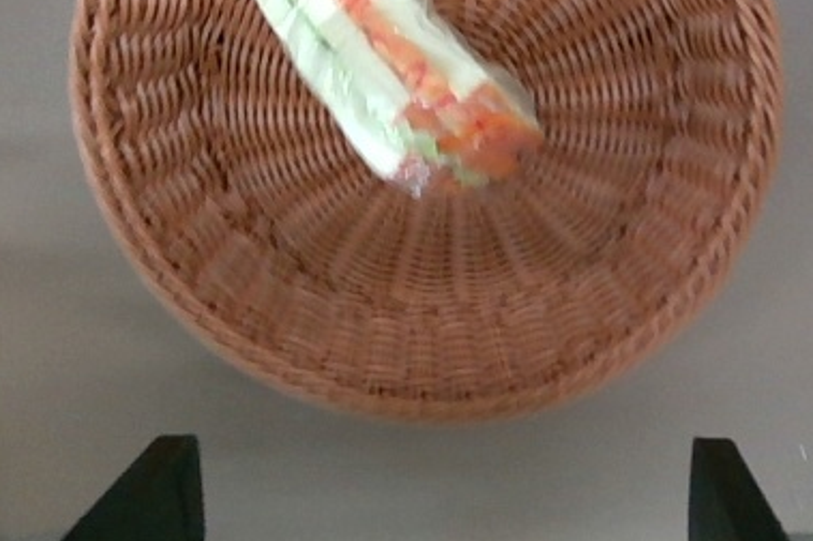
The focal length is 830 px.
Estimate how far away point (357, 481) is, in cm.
47.4
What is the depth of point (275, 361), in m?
0.38
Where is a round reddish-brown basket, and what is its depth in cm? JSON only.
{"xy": [681, 278], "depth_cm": 37.1}
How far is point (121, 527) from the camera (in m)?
0.12
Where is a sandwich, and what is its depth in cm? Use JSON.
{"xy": [389, 41], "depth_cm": 28.7}
